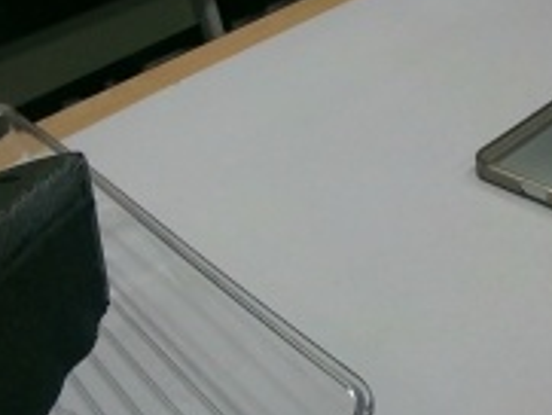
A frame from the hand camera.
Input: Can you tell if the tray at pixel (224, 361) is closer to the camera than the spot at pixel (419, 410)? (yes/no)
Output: No
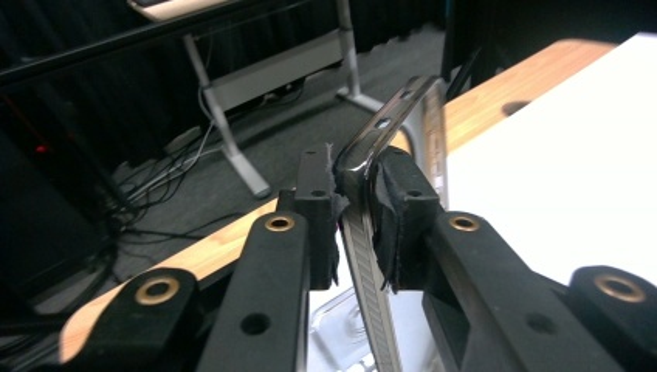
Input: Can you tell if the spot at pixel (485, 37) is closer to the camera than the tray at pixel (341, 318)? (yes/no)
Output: No
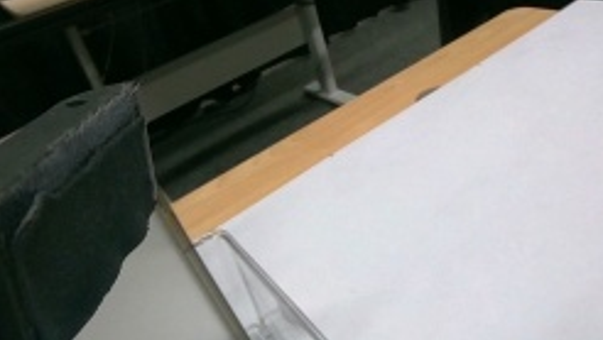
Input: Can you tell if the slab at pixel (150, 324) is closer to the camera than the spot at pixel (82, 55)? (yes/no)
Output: Yes
